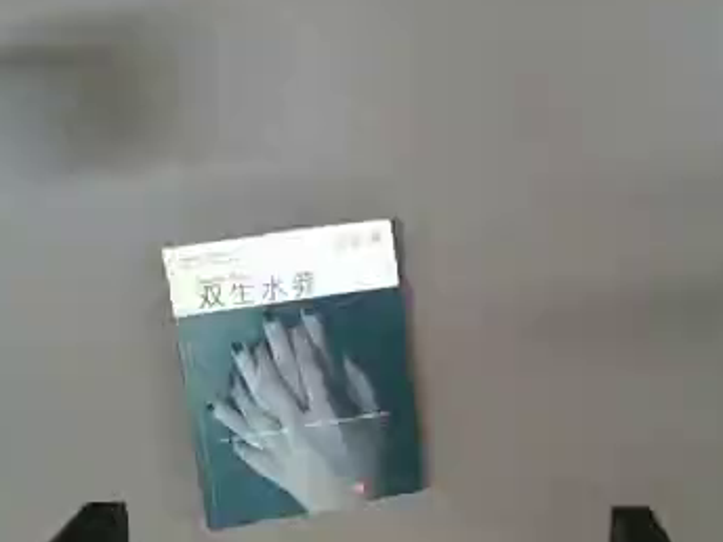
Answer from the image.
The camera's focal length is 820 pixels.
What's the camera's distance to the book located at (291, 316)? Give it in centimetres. 59.3
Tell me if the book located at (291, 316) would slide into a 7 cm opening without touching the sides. no
